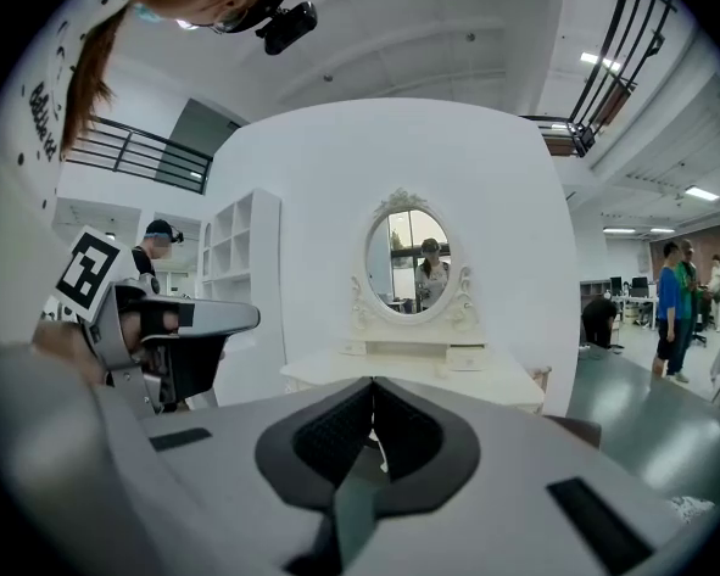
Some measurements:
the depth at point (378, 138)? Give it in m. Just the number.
0.978
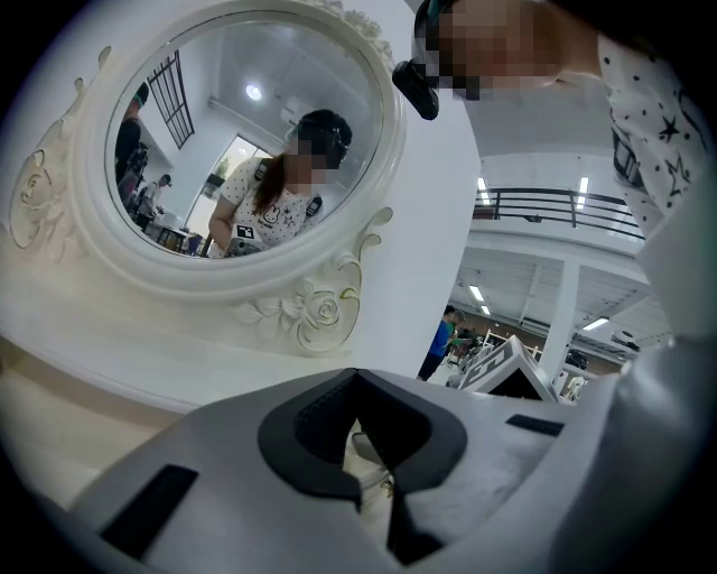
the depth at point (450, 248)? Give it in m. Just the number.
0.629
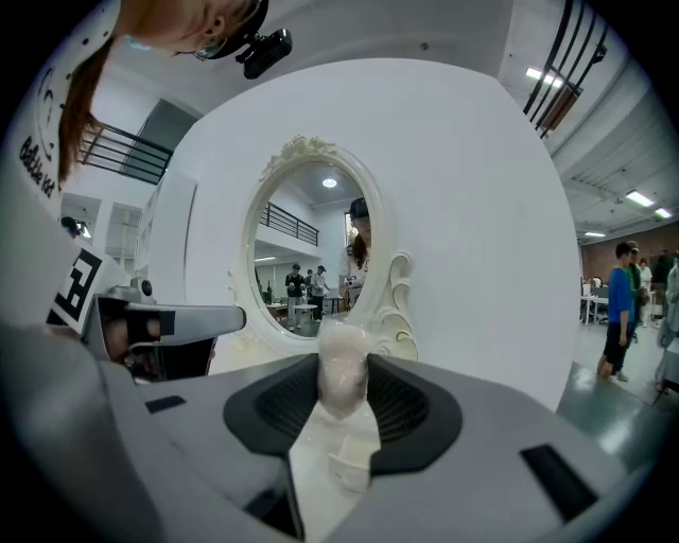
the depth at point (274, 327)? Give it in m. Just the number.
0.479
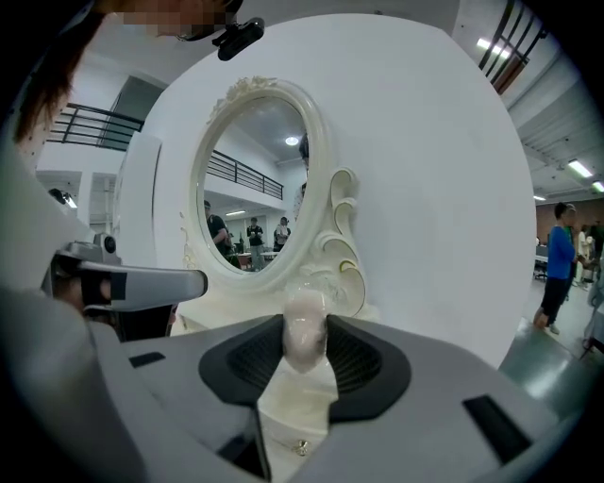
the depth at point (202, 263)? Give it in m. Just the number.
0.411
